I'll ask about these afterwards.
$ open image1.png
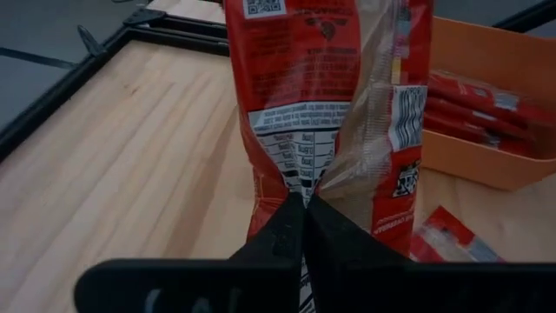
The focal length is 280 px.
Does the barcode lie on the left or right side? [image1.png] right
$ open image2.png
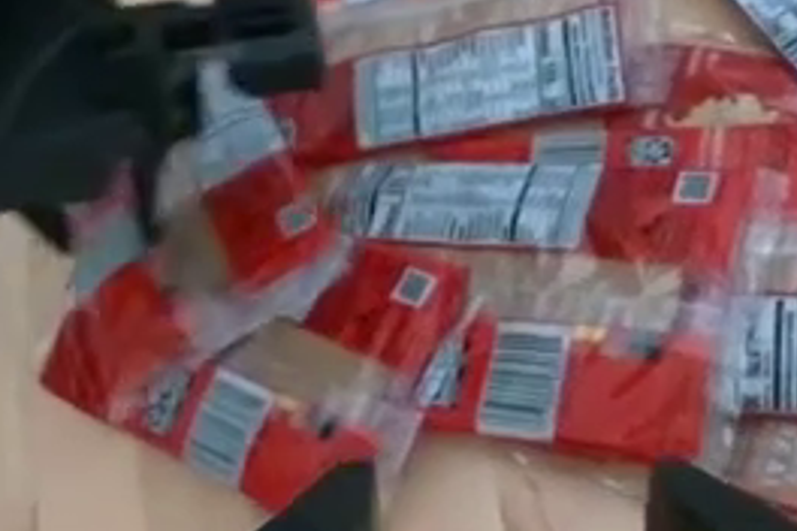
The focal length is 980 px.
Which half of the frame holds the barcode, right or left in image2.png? right
